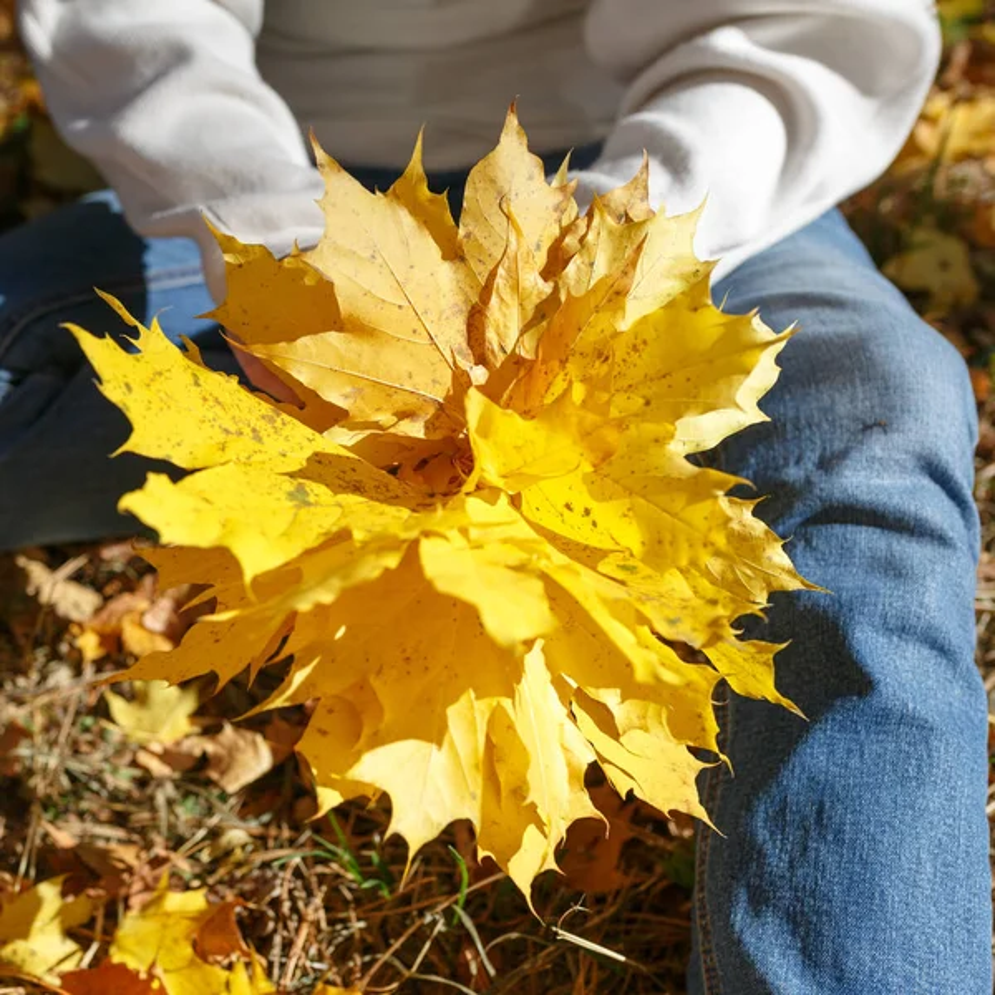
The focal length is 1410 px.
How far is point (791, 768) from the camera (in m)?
0.734
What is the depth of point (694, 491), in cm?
52.4
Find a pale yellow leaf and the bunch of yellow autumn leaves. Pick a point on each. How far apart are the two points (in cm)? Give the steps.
Pale yellow leaf: at (511, 196), depth ~ 58.5 cm
Bunch of yellow autumn leaves: at (466, 501), depth ~ 51.8 cm
Offset in the image plane ~ 12.8 cm
Depth offset = 58.5 - 51.8 = 6.7 cm
Distance = sqrt(offset in the image plane**2 + depth offset**2) = sqrt(12.8**2 + 6.7**2) = 14.4 cm
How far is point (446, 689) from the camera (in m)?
0.558
